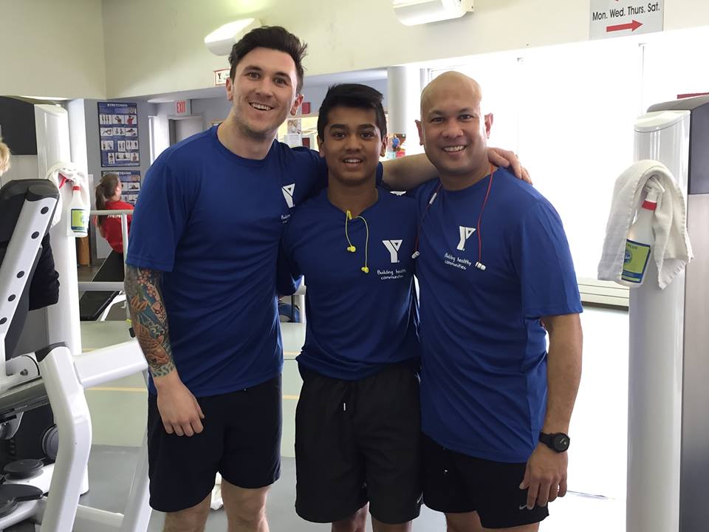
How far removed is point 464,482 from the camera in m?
1.95

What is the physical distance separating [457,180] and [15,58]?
10.5m

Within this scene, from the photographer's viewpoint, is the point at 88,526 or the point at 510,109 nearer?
the point at 88,526

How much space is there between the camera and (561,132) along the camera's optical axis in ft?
26.6

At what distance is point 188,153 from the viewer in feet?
6.48

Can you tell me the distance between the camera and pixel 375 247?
2.00 meters

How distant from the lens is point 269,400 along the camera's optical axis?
7.15ft

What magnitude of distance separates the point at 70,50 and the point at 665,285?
11.2 metres

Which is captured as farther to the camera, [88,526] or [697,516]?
[88,526]

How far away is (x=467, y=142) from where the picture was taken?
1.85m

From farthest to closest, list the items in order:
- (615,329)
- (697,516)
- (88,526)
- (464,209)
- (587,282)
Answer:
(587,282) → (615,329) → (88,526) → (697,516) → (464,209)

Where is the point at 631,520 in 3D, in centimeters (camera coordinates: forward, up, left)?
(218, -78, -85)

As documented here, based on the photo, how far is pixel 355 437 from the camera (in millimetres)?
2031

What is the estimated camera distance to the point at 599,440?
4.00 metres

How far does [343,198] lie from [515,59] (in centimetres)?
618

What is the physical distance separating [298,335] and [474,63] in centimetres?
365

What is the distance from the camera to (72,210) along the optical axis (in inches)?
126

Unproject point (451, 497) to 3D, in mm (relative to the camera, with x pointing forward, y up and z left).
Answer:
(1988, -647, -271)

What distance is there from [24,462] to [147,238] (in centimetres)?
202

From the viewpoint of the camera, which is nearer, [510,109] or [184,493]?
[184,493]

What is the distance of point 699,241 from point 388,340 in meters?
1.06

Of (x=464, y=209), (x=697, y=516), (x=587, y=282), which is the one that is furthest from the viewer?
(x=587, y=282)

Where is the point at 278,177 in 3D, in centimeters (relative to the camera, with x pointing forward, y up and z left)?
(209, 26, 22)
